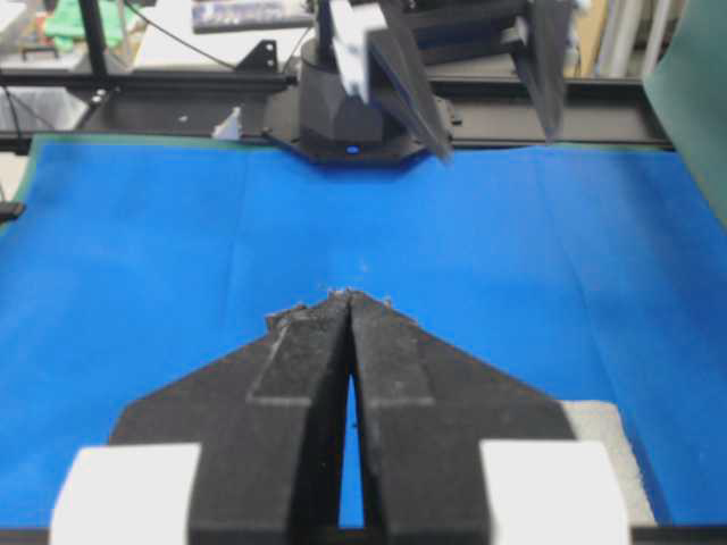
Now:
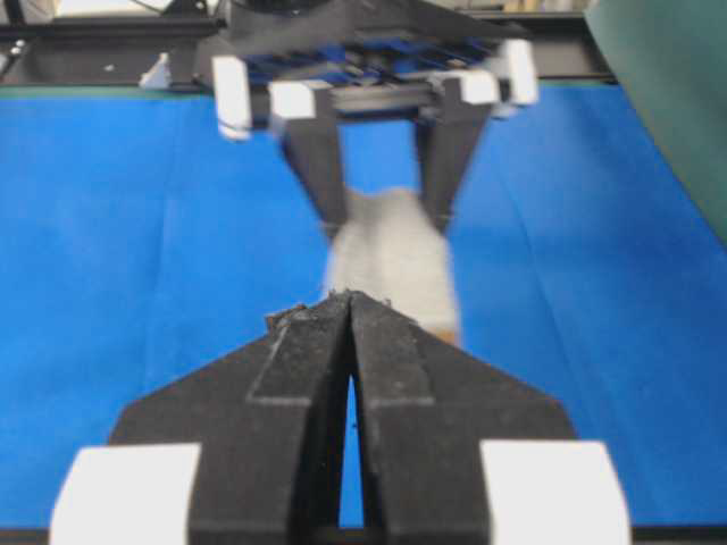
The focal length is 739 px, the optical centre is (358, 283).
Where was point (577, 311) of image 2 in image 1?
[630, 369]
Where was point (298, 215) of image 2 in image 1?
[357, 263]
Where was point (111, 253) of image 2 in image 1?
[179, 292]
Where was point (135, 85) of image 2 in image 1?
[208, 136]
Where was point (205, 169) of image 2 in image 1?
[269, 216]
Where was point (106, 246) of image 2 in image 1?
[174, 285]
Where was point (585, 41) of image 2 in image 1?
[642, 108]
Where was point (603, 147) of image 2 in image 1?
[659, 210]
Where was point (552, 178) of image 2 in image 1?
[607, 239]
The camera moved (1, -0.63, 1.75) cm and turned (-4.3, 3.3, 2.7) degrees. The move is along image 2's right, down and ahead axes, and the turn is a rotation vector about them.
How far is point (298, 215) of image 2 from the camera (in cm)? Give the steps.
Match in image 1: (357, 263)
Lens distortion: small
Without the rotation = (357, 263) rotated by (4.3, -3.3, -2.7) degrees = (312, 208)
Shift in x = 312 − 298 = 14 px
Pixels from centre = 312 − 358 = -46 px
Depth = (focal length × move right − pixels from centre × move ahead) ÷ shift = (739 × 1 − (-46) × 1.75) ÷ 14 = (739 − (-80.5)) ÷ 14 = 819.5 ÷ 14 = 58.5 cm
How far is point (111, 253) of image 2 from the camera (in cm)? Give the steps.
Match in image 1: (179, 292)
Lens distortion: small
Without the rotation = (179, 292) rotated by (4.3, -3.3, -2.7) degrees = (132, 246)
Shift in x = 132 − 111 = 21 px
Pixels from centre = 132 − 358 = -226 px
Depth = (focal length × move right − pixels from centre × move ahead) ÷ shift = (739 × 1 − (-226) × 1.75) ÷ 21 = (739 − (-395.5)) ÷ 21 = 1134.5 ÷ 21 = 54.0 cm
